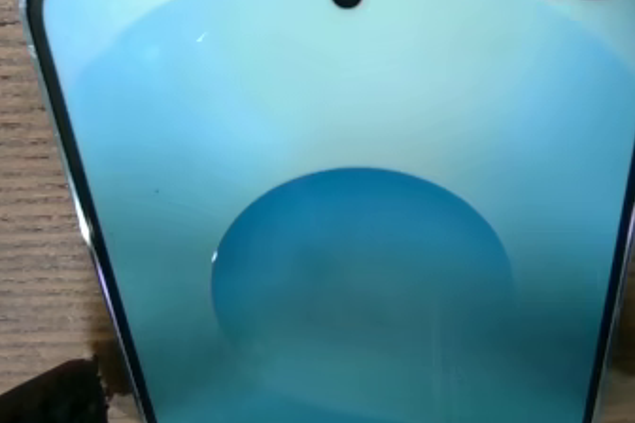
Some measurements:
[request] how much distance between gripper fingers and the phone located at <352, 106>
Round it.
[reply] About 5cm from the phone located at <352, 106>.
